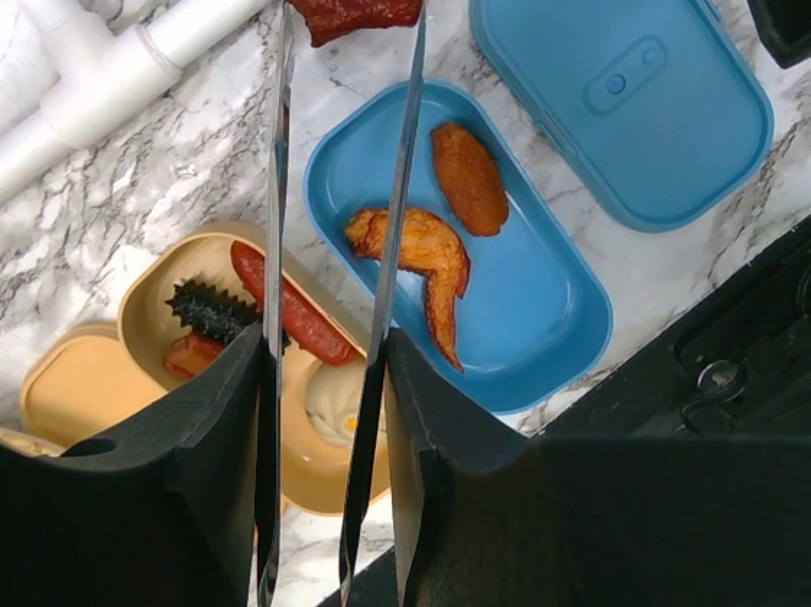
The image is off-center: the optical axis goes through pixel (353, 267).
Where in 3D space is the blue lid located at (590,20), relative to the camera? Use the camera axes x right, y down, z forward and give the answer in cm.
[12.5, -12.9, 29.5]

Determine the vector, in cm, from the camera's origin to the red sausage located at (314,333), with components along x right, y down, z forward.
[-2.2, 3.7, 31.9]

